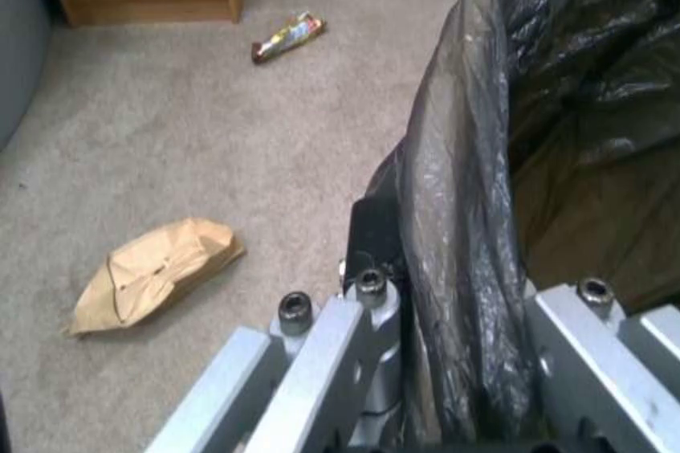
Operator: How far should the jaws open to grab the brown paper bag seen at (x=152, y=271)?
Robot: ~9.7cm
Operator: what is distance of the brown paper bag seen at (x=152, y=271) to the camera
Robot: ~52.4cm
